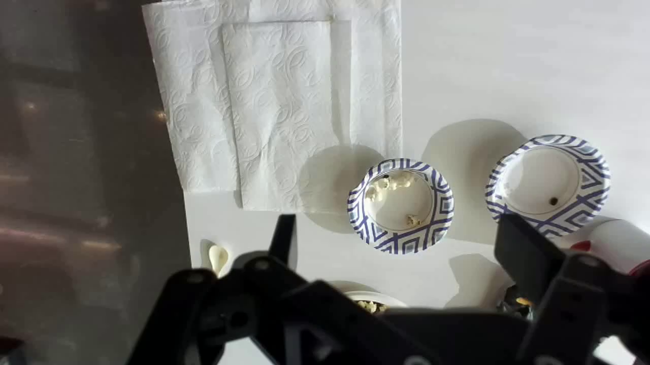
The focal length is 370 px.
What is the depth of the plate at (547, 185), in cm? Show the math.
True span ≈ 14.5 cm
Edge pixels: (496, 165), (605, 201)
Apparent span = sqrt((605 - 496)^2 + (201 - 165)^2) = 115 px
Depth = focal length * true span / apparent span = 370 * 14.5 / 115 = 46.7 cm
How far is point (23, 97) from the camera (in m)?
1.422
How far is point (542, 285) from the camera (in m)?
0.128
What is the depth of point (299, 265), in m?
0.637
